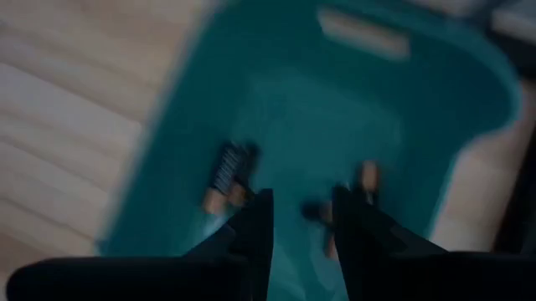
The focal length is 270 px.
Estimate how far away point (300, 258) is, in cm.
18.5
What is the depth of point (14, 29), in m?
0.215
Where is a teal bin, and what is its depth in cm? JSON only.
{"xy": [343, 99], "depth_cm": 19.1}
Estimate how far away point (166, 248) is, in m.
0.168
